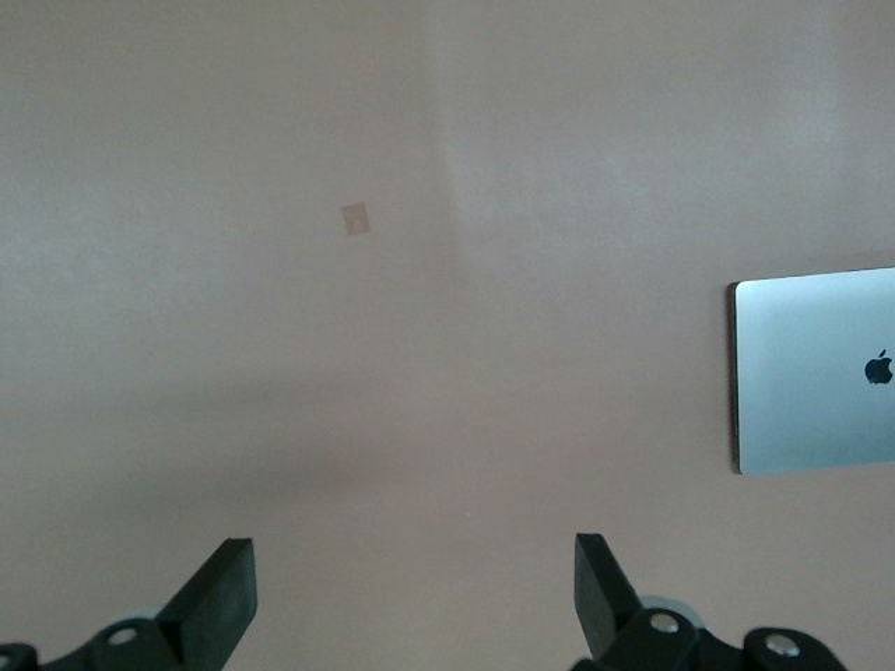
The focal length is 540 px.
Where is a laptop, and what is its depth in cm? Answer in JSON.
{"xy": [813, 352], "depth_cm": 57.2}
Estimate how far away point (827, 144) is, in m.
0.553
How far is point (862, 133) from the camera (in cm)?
55.3
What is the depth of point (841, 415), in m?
0.581
